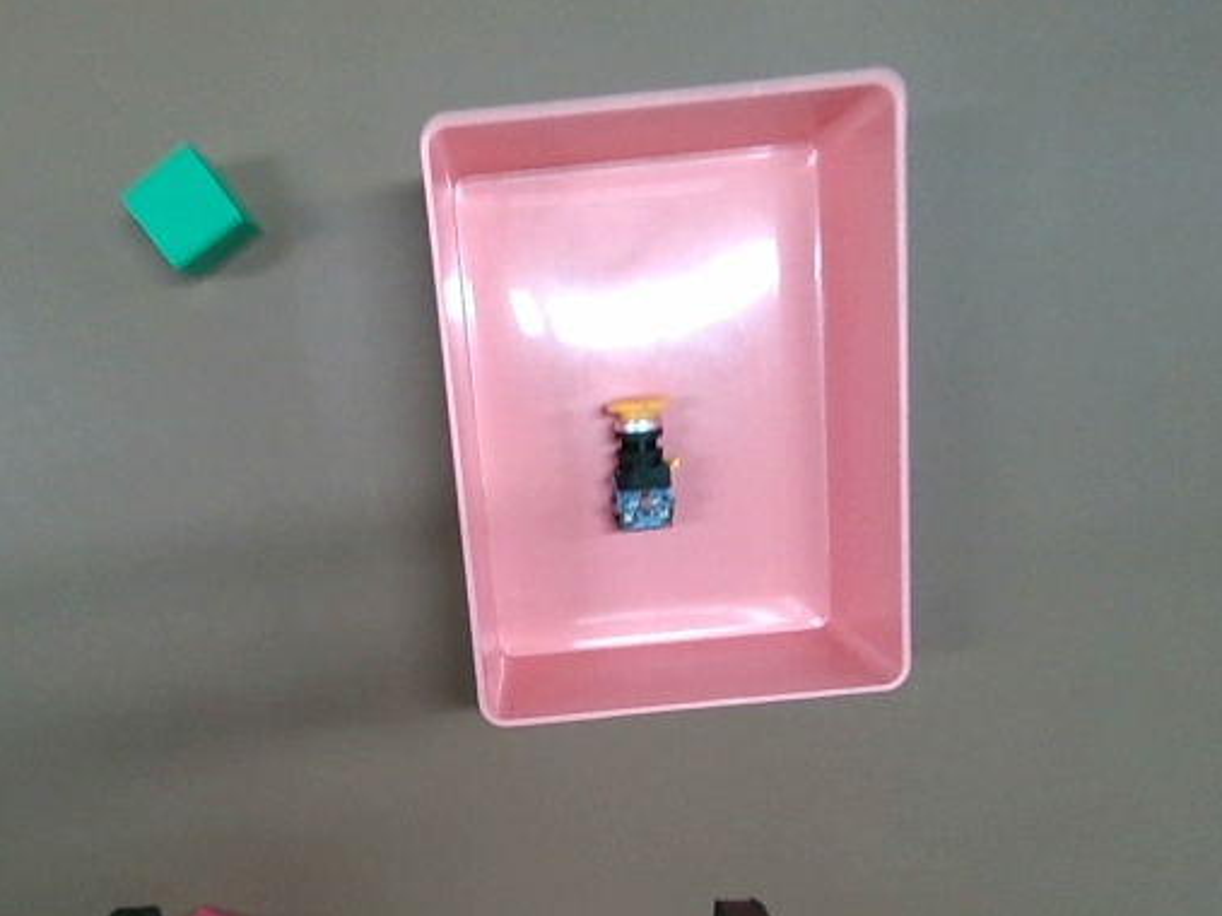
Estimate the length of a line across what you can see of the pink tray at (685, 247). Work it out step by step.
True span ≈ 32.6 cm
Opposite edges: (659, 94), (720, 701)
Span in the image = √((720 − 659)² + (701 − 94)²) = 610 px
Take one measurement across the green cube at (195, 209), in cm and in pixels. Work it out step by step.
True span ≈ 5.2 cm
Opposite edges: (155, 242), (226, 184)
Span in the image = √((226 − 155)² + (242 − 184)²) = 92 px
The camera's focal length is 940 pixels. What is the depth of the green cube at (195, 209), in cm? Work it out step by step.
Depth = focal length × true span ÷ span in the image = 940 × 5.2 ÷ 92 = 53.1 cm
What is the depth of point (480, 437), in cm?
59.0
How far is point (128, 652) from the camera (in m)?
0.62
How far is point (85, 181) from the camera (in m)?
0.56
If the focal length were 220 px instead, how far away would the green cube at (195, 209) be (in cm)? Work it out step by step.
Depth = focal length × true span ÷ span in the image = 220 × 5.2 ÷ 92 = 12.4 cm
